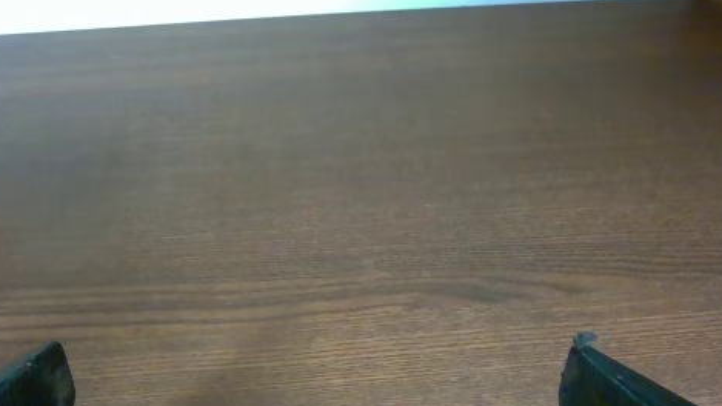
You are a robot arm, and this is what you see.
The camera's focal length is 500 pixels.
Depth reading at the spot at pixel <114, 234> (cm)? Number only.
31.5
Depth reading at the spot at pixel <582, 276> (cm)? Number only.
30.9
Depth reading at the spot at pixel <328, 39> (cm)? Number only.
54.2
Depth reading at the spot at pixel <279, 388> (cm)? Number only.
24.6
Depth reading at the spot at pixel <102, 222> (cm)? Number only.
32.3
Depth reading at the spot at pixel <410, 322> (cm)? Number only.
27.9
